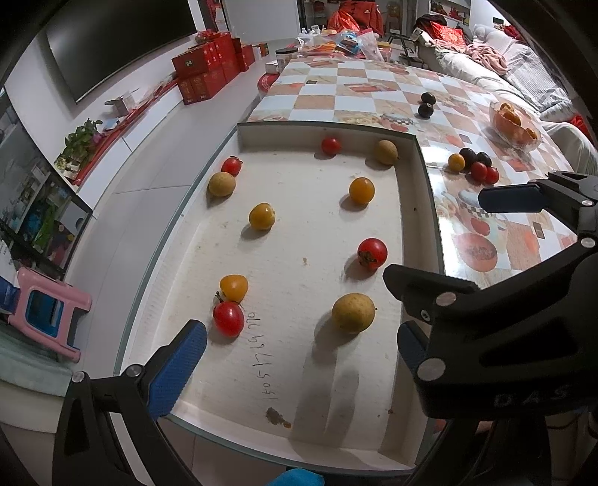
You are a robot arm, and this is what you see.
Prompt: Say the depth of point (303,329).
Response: Maybe 15.1 centimeters.

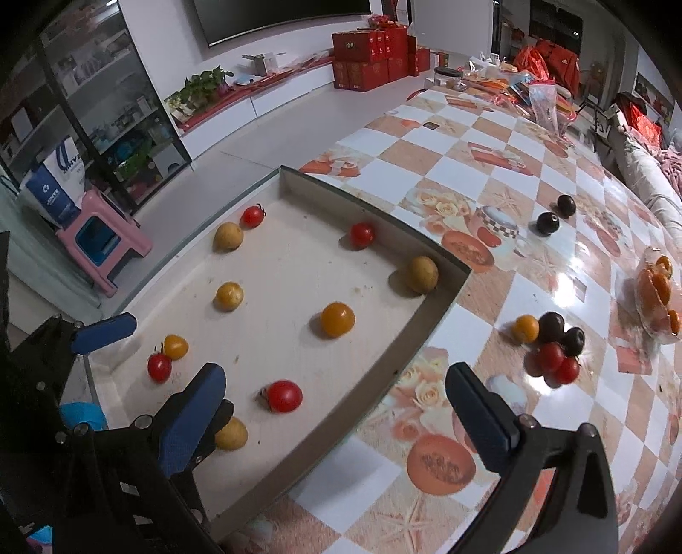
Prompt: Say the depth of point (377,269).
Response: Maybe 20.9 centimeters.

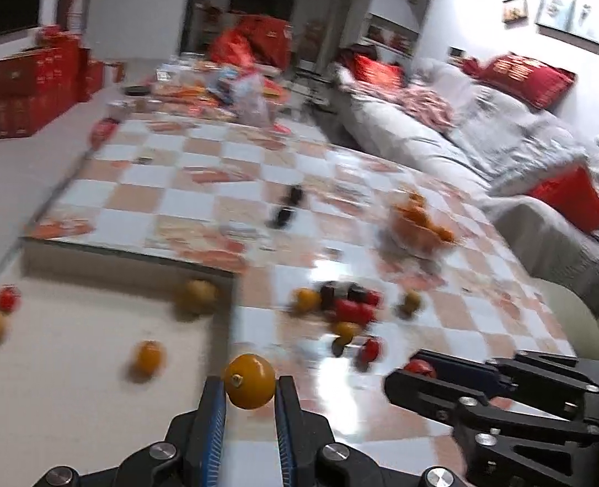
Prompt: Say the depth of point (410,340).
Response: Maybe 32.6 centimeters.

